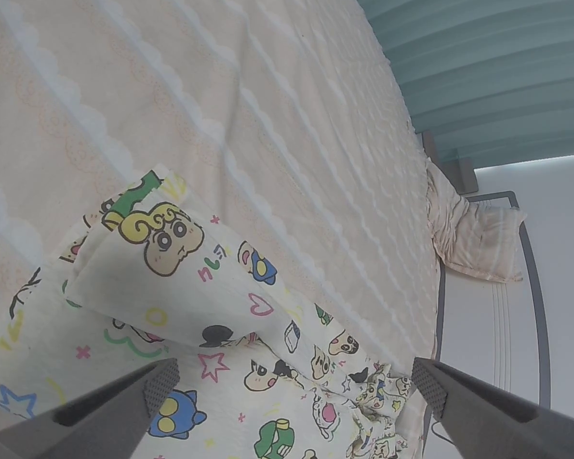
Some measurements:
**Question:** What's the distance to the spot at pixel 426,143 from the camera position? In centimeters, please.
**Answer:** It's roughly 141.7 centimeters from the lens.

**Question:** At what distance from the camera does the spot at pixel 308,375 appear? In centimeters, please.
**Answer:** Around 22.0 centimeters.

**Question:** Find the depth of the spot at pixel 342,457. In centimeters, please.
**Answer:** The camera is 24.7 centimeters from the spot at pixel 342,457.

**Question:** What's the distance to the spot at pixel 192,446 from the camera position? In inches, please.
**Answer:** The depth is 5.1 inches.

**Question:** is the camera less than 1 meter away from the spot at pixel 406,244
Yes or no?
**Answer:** Yes.

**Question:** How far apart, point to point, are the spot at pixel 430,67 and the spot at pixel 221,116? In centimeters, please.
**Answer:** It's about 142.9 centimeters.

